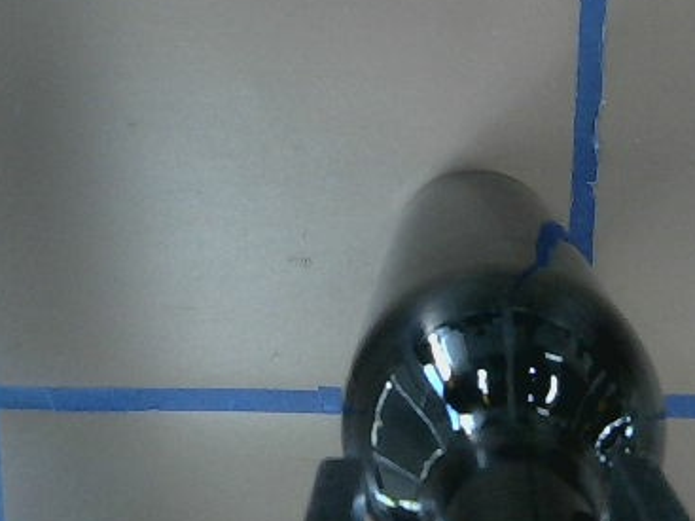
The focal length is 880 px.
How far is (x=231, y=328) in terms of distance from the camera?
35.8 cm

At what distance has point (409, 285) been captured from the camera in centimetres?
20.9

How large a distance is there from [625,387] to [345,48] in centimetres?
18.3

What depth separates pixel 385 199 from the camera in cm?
33.7

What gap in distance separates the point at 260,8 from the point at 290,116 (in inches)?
1.64

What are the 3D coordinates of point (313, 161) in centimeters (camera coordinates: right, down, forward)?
(-1.3, -3.8, 33.7)

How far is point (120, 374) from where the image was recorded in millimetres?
369

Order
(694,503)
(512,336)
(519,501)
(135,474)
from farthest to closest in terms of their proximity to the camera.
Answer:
(135,474) > (694,503) > (512,336) > (519,501)

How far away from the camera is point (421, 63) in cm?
32.2

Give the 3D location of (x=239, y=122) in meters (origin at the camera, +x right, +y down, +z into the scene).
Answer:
(-0.041, -0.053, 0.336)

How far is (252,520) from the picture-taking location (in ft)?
1.247

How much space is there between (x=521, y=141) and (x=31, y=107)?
0.188 m

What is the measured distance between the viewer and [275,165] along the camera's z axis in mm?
339

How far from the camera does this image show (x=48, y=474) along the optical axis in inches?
15.13

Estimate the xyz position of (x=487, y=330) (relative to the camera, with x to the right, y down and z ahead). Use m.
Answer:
(0.030, 0.015, 0.188)

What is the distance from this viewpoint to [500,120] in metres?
0.324

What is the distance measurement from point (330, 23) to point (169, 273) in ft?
0.384

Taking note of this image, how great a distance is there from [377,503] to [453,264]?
0.188 feet

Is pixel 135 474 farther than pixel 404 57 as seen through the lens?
Yes

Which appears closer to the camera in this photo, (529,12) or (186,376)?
(529,12)

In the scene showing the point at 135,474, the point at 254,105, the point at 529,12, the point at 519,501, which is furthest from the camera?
the point at 135,474

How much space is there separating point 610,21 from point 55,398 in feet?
0.872
